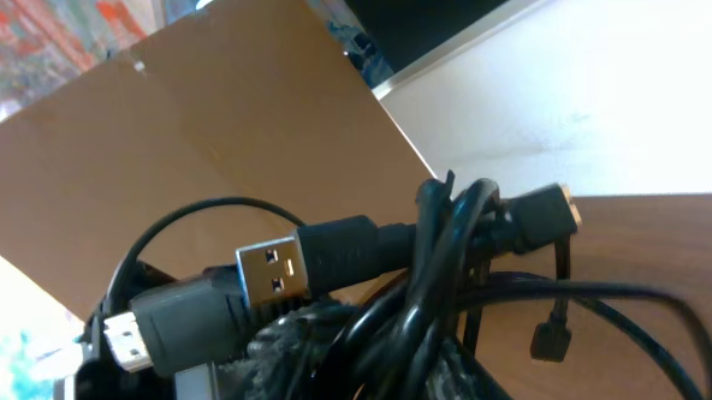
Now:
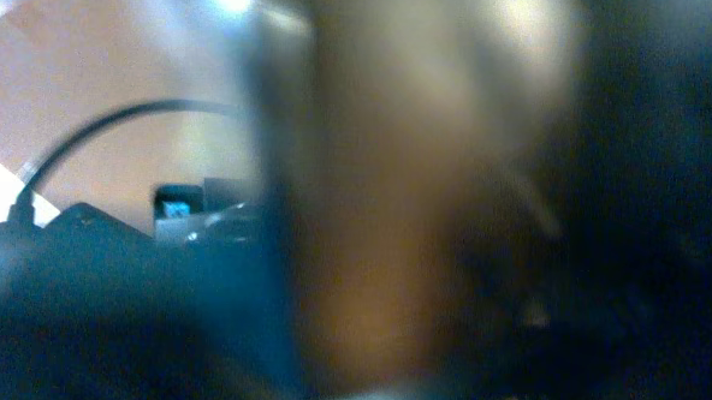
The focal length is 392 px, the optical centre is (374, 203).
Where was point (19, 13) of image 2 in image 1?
[40, 114]
